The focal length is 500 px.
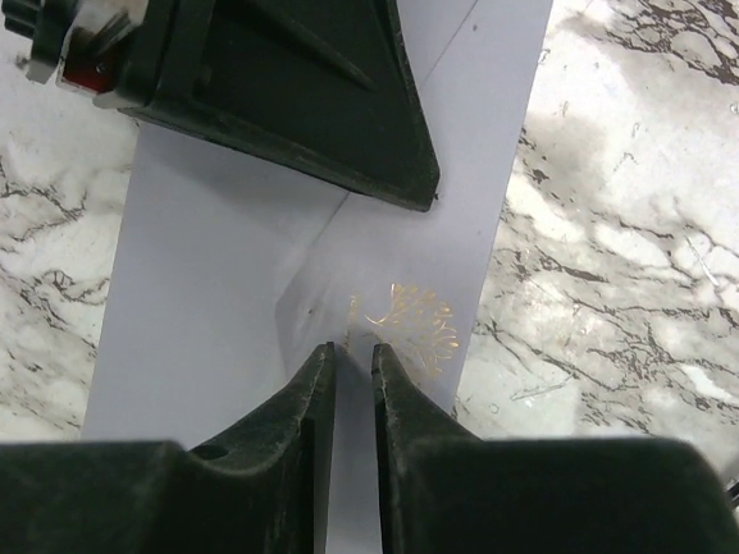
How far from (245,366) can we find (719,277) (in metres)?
0.147

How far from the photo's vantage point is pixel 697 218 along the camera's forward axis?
0.148 m

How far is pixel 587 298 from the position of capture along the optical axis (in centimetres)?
15.1

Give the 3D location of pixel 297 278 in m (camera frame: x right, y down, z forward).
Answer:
(-0.022, 0.000, 0.153)

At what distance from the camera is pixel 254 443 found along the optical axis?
3.07 inches

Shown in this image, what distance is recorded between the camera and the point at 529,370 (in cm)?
15.2

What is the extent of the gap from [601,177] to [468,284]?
51 millimetres

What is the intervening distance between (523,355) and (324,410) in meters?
0.072

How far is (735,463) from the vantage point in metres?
0.151

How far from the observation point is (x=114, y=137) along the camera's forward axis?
0.153 meters

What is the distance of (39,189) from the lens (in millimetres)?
156

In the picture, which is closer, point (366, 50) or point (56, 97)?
point (366, 50)

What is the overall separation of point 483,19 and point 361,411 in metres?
0.123

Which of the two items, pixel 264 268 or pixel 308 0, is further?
pixel 264 268

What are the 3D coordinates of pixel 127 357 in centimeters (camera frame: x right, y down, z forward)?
(-7.6, 2.5, 15.7)

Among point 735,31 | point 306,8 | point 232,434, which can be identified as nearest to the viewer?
point 232,434

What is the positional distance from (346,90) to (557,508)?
10.3 centimetres

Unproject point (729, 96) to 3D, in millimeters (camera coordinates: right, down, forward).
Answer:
(107, -53, 146)

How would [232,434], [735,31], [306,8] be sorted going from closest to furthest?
[232,434] < [306,8] < [735,31]

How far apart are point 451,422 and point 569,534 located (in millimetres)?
59

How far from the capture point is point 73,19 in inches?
2.78

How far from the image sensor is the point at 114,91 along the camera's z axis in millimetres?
81

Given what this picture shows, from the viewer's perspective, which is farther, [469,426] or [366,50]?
[469,426]
